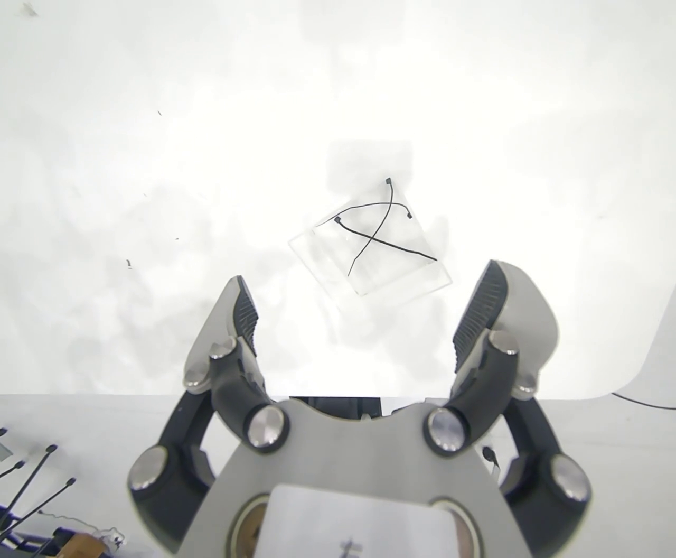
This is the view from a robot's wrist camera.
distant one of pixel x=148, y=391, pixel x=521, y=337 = pixel x=148, y=391
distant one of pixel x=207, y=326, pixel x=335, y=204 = pixel x=335, y=204
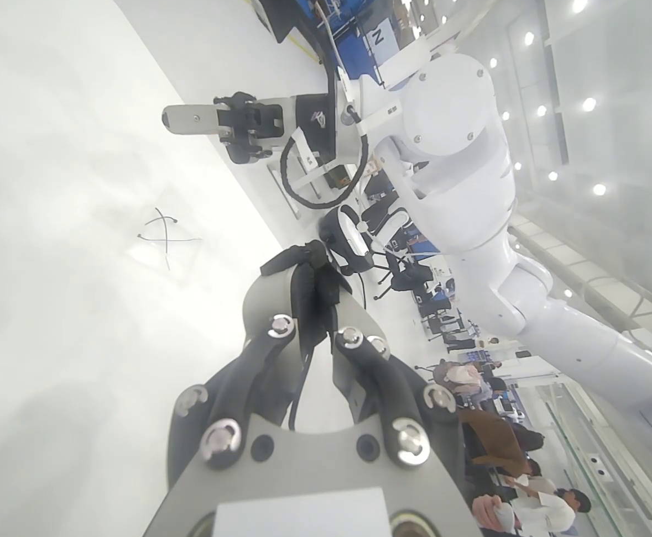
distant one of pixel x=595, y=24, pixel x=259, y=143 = pixel x=595, y=24
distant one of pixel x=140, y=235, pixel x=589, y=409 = pixel x=589, y=409
